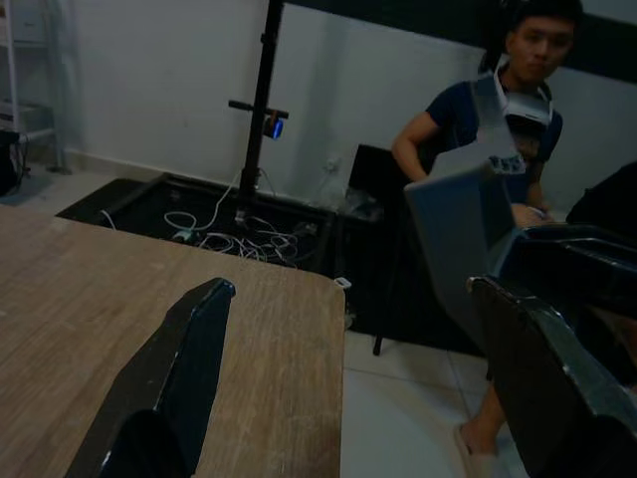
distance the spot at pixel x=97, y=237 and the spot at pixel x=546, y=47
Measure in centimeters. Looks like 116.2 cm.
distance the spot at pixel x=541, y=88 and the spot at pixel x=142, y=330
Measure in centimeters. Looks like 128.2 cm.
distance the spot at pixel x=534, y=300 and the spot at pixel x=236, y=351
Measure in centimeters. Looks like 22.8 cm.
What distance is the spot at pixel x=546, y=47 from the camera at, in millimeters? Depth: 1048 mm.
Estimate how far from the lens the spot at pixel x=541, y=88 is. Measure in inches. The camera is 46.1 in from the spot at pixel x=541, y=88.
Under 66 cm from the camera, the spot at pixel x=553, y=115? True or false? false
